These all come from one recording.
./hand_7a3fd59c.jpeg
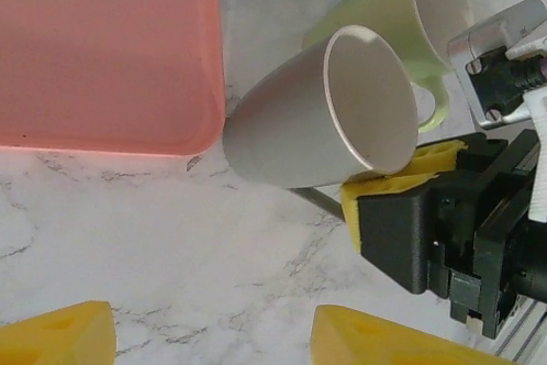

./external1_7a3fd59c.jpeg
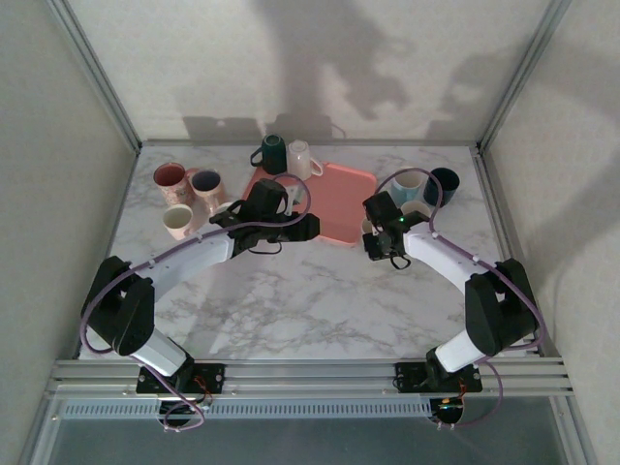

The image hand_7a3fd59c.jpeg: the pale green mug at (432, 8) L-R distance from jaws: Right 16.0 cm.
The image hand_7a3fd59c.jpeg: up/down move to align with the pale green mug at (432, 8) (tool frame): Up 3.5 cm.
